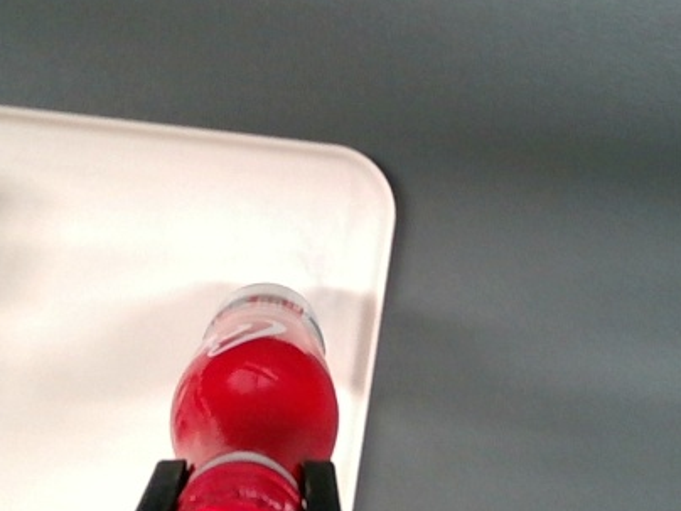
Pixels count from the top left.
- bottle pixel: <255, 400>
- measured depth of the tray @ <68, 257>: 13.5 inches
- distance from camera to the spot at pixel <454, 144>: 13.5 inches
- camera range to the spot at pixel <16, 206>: 13.4 inches
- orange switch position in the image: not in the image
